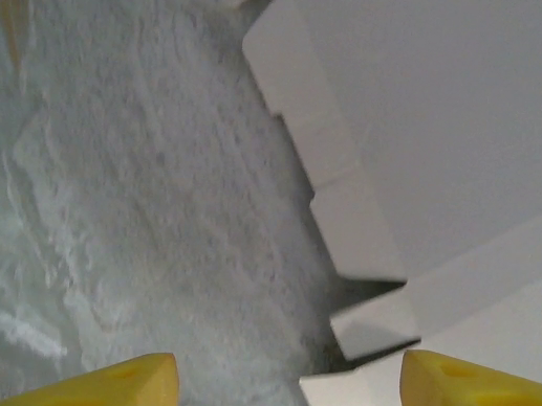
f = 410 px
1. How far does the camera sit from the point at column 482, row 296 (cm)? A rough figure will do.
18
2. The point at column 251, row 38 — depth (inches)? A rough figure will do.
7
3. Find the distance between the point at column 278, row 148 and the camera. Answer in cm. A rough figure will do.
18
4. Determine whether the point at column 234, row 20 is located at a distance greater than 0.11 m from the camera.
yes
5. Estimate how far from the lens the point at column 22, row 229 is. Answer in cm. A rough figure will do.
16
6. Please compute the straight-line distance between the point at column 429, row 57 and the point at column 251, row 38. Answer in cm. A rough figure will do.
8
